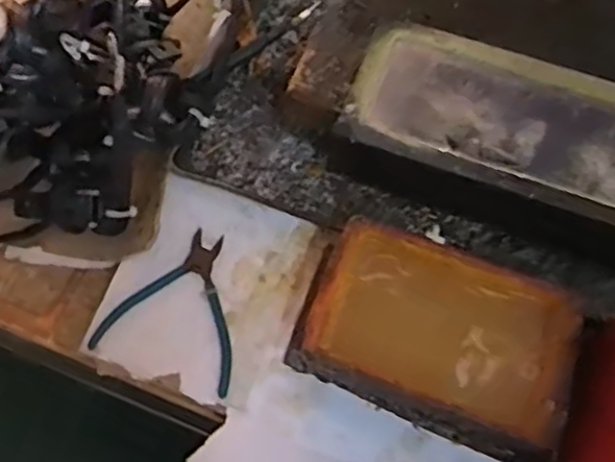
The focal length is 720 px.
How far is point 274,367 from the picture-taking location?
630mm

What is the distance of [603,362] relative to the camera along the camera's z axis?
0.582 metres

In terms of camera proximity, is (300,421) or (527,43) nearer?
(300,421)

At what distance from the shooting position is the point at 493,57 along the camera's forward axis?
0.670m

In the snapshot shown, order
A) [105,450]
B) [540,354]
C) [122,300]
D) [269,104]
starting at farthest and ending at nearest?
[105,450] → [269,104] → [122,300] → [540,354]

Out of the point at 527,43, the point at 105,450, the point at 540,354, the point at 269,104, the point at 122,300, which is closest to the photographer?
the point at 540,354

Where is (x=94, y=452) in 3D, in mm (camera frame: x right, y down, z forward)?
(-396, 410, 1324)

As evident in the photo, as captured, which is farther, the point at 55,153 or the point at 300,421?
the point at 55,153

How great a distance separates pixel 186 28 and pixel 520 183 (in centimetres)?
42.0

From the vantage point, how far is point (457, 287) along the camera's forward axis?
61.7 cm

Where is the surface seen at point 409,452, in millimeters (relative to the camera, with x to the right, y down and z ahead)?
(84, 184, 610)

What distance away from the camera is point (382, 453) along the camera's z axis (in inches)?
23.92

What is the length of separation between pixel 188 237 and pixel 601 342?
36.6cm

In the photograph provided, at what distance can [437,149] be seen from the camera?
633mm

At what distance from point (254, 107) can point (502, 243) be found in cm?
28.0

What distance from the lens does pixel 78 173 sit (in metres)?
0.686

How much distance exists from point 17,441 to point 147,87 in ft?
3.211

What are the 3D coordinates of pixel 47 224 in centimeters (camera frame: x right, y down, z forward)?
(-25.2, -0.6, 68.7)

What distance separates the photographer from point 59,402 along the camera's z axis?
135.6 centimetres

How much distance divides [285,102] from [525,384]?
0.359 metres

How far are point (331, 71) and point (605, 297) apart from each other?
0.323 m

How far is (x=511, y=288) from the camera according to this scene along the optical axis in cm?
61.7
